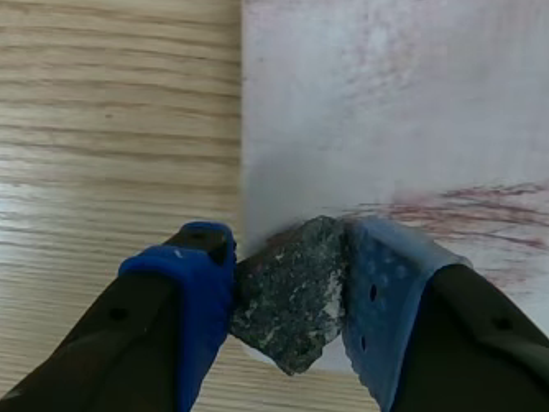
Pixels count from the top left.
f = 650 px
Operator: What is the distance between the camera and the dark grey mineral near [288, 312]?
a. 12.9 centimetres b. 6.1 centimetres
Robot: a.
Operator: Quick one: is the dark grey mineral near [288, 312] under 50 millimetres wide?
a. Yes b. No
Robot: a.
